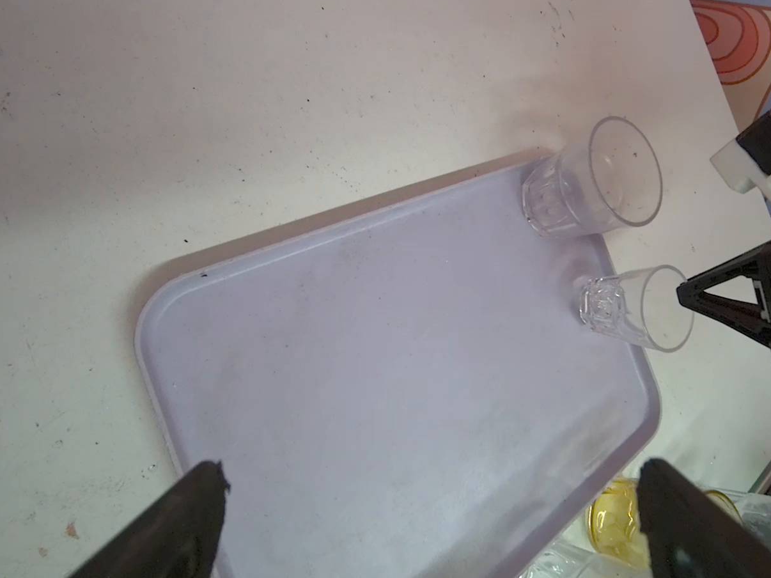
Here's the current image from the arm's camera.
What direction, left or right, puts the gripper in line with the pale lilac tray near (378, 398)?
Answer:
Left
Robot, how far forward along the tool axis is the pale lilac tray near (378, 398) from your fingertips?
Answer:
16.0 centimetres
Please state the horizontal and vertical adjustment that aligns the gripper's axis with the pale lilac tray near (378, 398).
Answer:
Left 3.4 centimetres, down 13.5 centimetres
